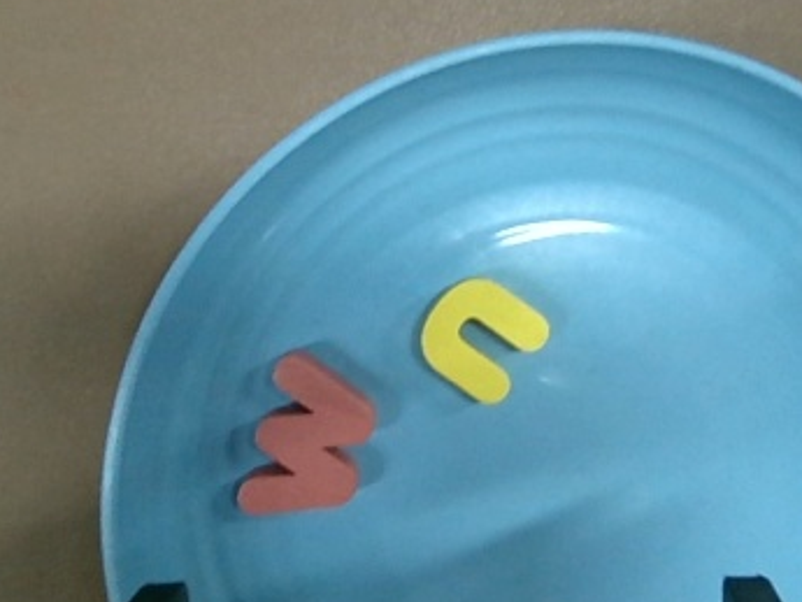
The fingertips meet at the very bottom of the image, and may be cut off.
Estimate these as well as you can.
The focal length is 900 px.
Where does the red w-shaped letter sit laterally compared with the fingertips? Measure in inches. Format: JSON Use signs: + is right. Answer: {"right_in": -1.1}
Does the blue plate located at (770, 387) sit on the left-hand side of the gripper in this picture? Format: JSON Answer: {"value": false}
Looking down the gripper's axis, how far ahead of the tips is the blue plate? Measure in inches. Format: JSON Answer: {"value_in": 2.0}
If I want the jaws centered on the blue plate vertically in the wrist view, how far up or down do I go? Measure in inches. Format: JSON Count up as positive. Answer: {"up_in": 1.0}
